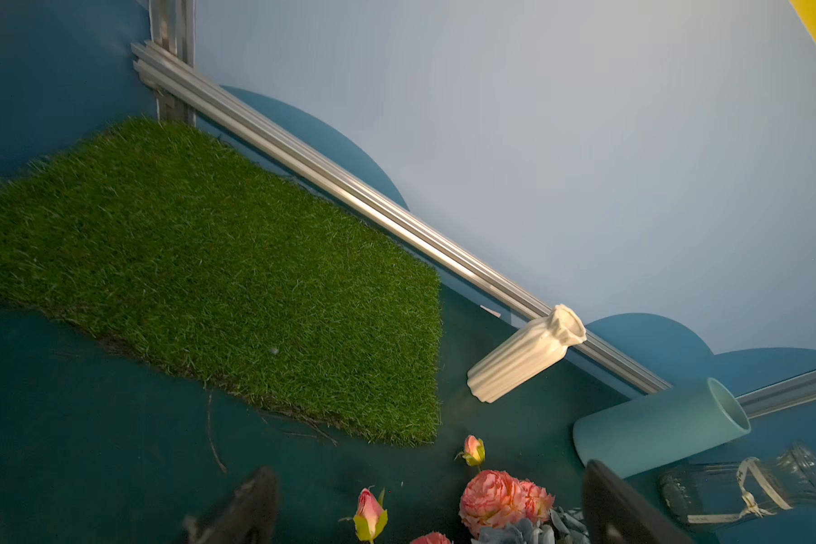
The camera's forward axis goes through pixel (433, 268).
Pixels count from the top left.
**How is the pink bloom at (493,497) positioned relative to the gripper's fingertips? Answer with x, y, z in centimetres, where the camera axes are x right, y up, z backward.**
(6.7, -14.6, -22.1)

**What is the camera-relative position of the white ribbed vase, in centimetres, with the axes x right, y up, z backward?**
(12.8, -5.9, -36.3)

